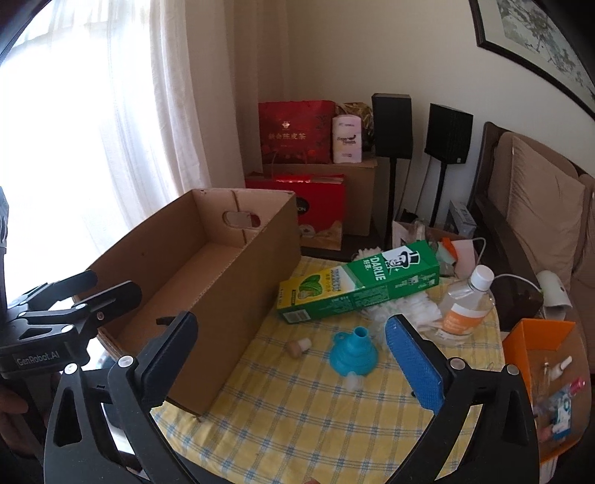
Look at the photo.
Question: To grasp the green toothpaste carton at pixel (408,269), what opening width is needed in centimeters? Just the number.
Answer: 6.6

Question: How far does the camera sit from the green toothpaste carton at pixel (408,269) in centimeters? Just the number.
Answer: 26.8

